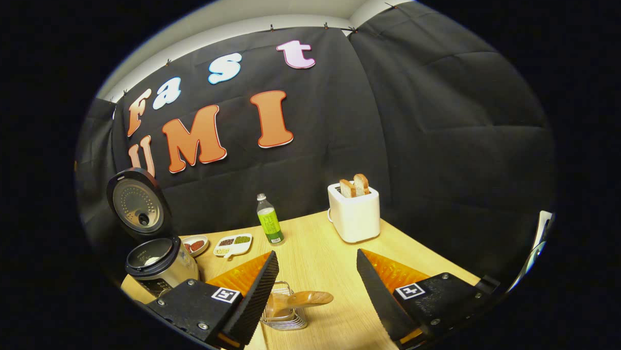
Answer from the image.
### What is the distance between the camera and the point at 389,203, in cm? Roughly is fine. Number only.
87

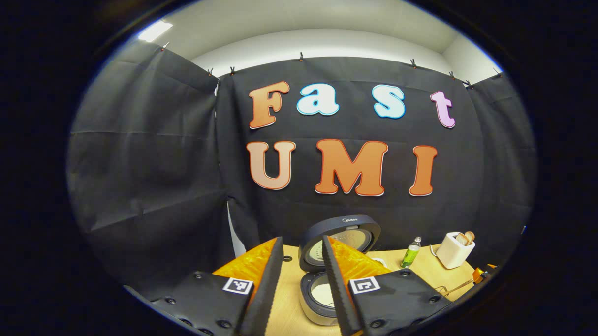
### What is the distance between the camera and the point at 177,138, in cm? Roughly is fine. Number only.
68

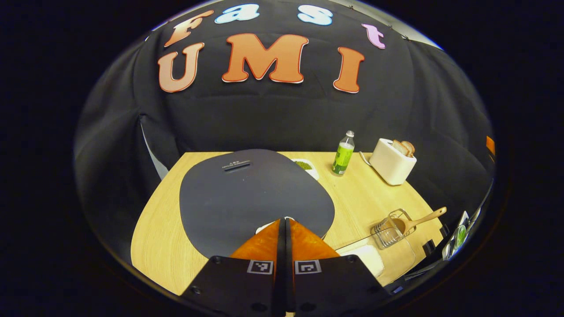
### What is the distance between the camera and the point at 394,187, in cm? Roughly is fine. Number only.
49

